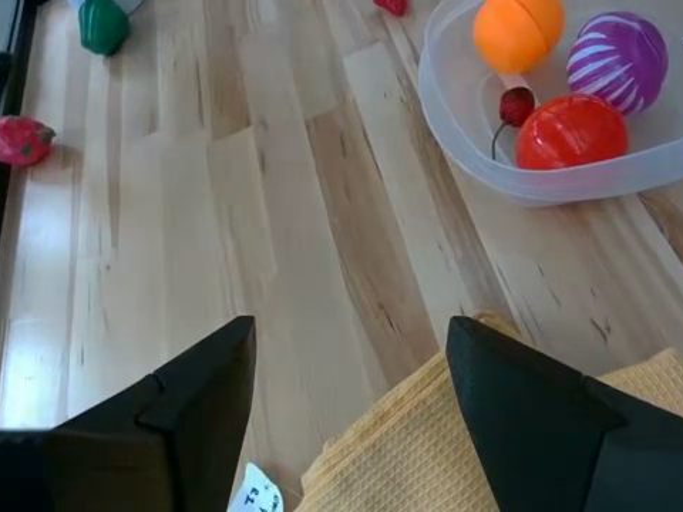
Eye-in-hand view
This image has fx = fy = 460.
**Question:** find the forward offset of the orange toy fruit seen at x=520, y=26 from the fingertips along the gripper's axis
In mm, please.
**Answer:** 213 mm

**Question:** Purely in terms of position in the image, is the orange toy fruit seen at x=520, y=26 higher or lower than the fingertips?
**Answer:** higher

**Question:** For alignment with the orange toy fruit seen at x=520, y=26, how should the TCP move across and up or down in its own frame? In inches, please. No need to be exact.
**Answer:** right: 4 in, up: 4 in

